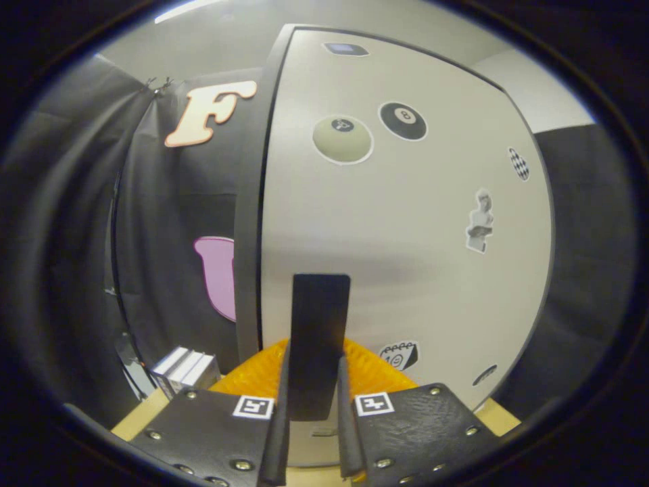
Work out how far the flat dark handle located at (320,338) is from the camera's viewpoint. (in cm) A rough figure will do.

11

I want the one farther from the camera, the spot at (236,402) or the spot at (247,201).

spot at (247,201)

which one closer to camera, the spot at (195,320) or the spot at (443,209)?

spot at (443,209)

What is the distance between the camera and the spot at (140,237) in cm? A rough figure will do.

54

Say the depth of the spot at (224,120). (in cm) A rough figure will do.

57

